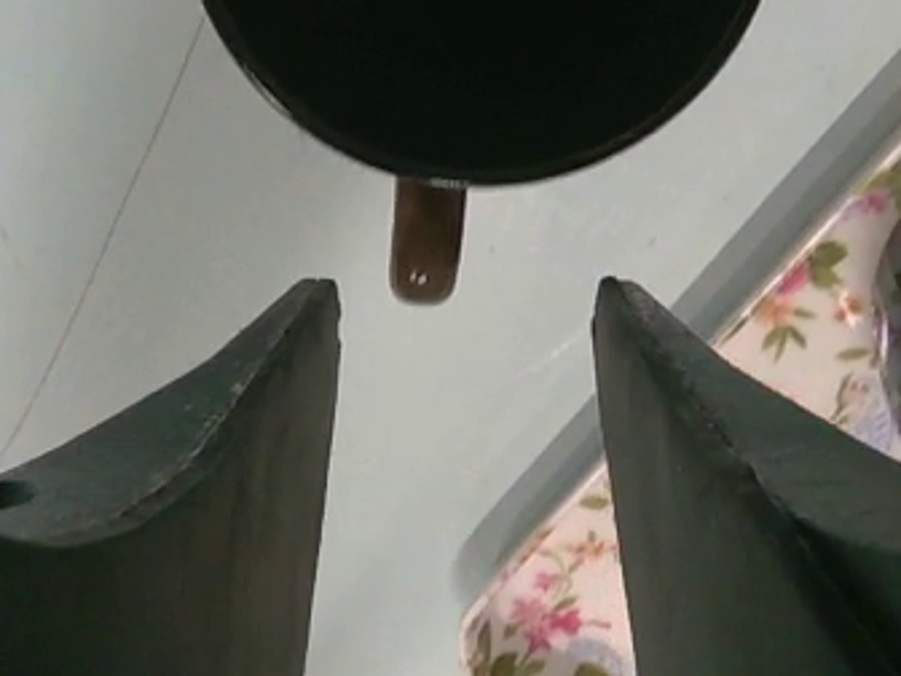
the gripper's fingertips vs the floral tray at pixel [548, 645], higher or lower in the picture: Higher.
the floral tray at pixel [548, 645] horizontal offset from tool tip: Right by 0.8 in.
